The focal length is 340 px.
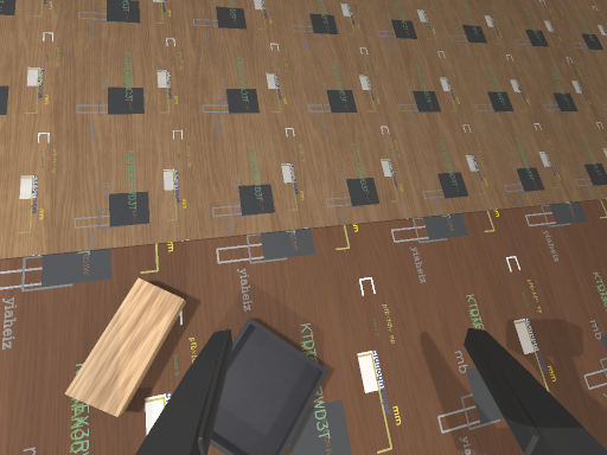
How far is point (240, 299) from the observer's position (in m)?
0.414

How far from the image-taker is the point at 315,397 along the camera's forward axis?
1.310 ft

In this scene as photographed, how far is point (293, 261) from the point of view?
44.4cm

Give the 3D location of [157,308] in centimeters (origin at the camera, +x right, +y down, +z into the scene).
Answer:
(-15.8, 8.8, 36.5)

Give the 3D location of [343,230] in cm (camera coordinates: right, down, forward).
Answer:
(5.6, 0.4, 47.3)

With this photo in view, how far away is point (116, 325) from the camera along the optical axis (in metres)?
0.352

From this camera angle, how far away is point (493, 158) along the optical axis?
1.422 meters

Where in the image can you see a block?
(126, 348)

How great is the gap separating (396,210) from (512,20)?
1342mm

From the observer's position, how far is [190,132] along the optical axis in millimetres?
1148

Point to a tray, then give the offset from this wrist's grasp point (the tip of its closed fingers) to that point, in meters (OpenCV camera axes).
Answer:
[263,393], offset (-0.061, 0.151, 0.266)

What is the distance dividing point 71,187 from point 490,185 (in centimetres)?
149.3

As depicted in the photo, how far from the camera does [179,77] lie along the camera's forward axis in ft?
3.948

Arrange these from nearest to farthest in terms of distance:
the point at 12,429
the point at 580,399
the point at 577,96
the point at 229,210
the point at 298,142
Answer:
the point at 12,429, the point at 580,399, the point at 229,210, the point at 298,142, the point at 577,96

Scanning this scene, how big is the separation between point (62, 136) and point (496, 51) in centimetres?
186.8

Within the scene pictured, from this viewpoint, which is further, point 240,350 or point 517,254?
point 517,254

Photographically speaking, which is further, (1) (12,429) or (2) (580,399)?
(2) (580,399)

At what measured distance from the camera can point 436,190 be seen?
1305 mm

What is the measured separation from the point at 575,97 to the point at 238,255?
2.000 meters
